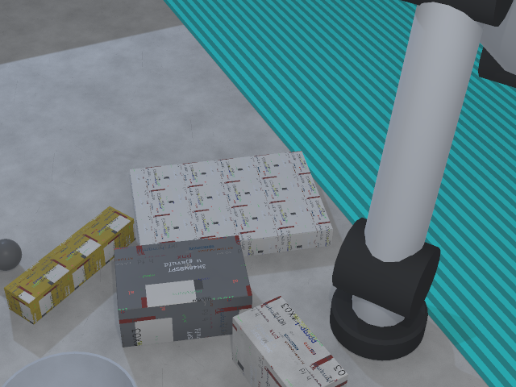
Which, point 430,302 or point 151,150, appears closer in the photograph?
point 151,150

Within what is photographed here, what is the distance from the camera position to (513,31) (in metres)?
0.864

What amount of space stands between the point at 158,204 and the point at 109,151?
6.95 inches

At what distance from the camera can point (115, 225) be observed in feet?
3.501

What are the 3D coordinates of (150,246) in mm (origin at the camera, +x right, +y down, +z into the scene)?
(-128, 63, 1002)

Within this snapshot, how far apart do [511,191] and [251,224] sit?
1.290m

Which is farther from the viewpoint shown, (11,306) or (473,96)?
(473,96)

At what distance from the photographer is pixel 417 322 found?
0.960 meters

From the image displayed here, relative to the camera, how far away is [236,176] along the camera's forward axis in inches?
45.77

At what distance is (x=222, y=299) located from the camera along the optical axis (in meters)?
0.943

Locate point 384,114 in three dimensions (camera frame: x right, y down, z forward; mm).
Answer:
(369, -229, 2441)

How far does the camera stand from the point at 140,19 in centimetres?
154.7

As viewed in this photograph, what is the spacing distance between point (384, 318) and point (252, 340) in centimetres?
16.1

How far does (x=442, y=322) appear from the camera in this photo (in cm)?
184.4

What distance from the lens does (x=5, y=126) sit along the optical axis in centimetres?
128.5

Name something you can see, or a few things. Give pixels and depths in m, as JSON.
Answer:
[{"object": "ball", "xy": [9, 254], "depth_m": 1.031}]

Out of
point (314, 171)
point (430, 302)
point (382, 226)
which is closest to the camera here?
point (382, 226)

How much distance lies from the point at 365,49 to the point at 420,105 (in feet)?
6.416
